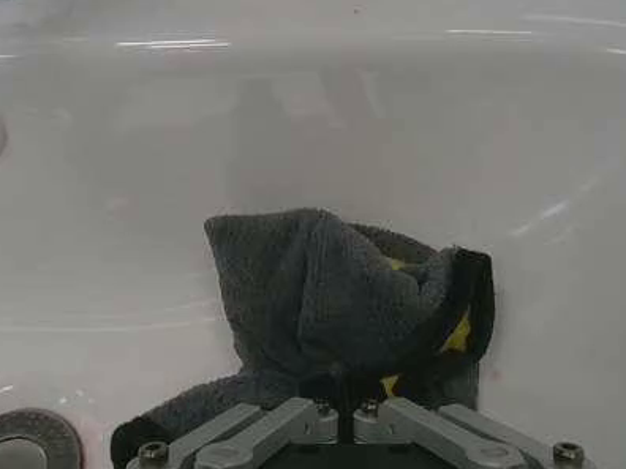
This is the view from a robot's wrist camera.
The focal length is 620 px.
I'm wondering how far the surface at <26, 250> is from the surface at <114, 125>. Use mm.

79

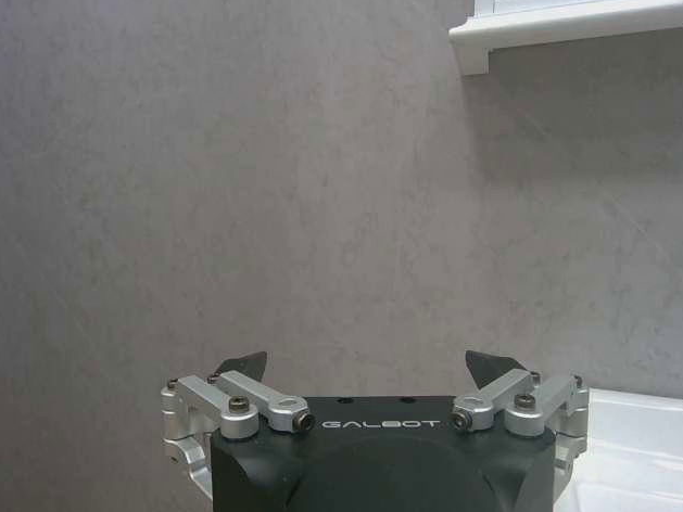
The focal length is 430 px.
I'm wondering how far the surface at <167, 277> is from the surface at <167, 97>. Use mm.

282

